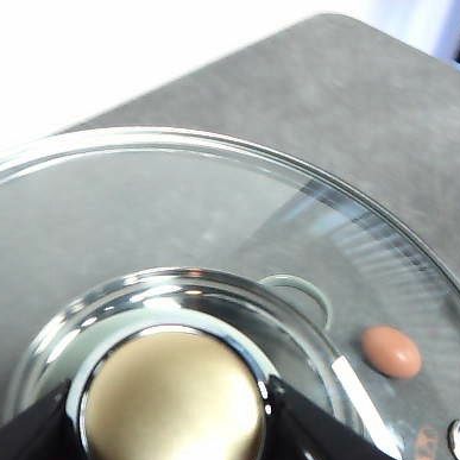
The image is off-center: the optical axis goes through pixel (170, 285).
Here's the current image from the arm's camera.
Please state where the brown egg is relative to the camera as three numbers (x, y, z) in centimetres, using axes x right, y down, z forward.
[20.7, 6.0, 51.0]
